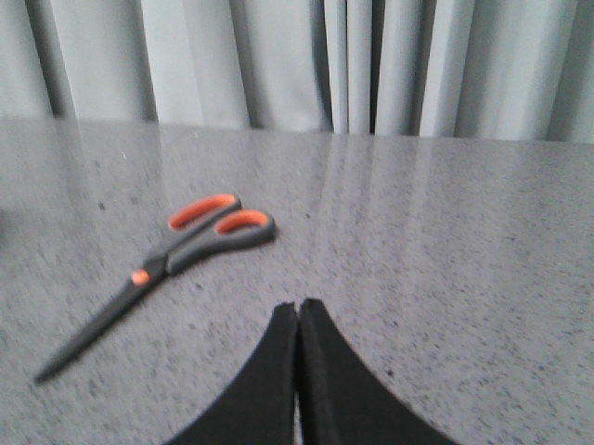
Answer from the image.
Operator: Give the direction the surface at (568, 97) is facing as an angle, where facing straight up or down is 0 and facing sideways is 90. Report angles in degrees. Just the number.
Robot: 89
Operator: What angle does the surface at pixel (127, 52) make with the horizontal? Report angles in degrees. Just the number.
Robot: 85
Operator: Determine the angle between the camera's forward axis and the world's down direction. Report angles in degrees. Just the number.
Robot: 63
